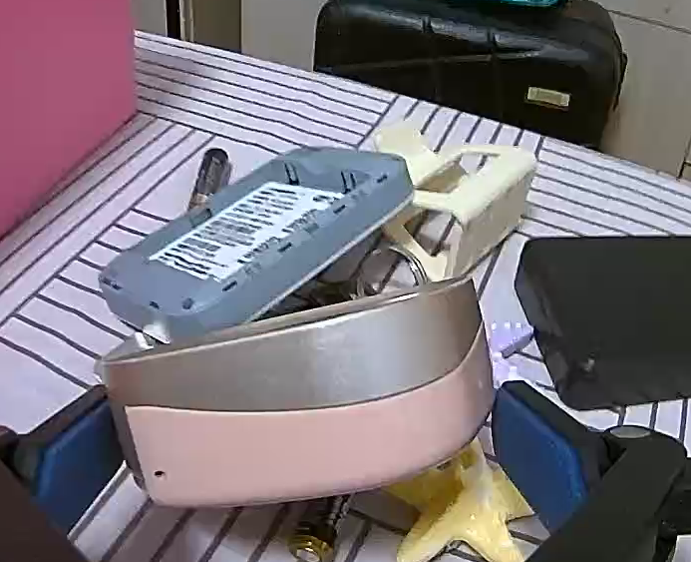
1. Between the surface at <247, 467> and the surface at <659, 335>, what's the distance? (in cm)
15.4 centimeters
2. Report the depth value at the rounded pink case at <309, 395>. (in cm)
11.1 centimeters
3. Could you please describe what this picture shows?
A gripper with blue pads holds a rounded pink and silver case above a striped cloth scattered with small items, including a grey plastic piece with a label, a cream plastic part, a battery and a yellow star-shaped object.
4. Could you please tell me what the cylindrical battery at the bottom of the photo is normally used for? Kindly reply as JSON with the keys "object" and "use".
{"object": "battery", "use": "supplying electrical power to small devices"}
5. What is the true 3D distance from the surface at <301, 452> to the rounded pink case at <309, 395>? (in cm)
0.9 centimeters
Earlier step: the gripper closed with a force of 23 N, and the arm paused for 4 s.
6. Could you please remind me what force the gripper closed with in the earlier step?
23 N
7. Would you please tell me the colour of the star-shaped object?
Yellow
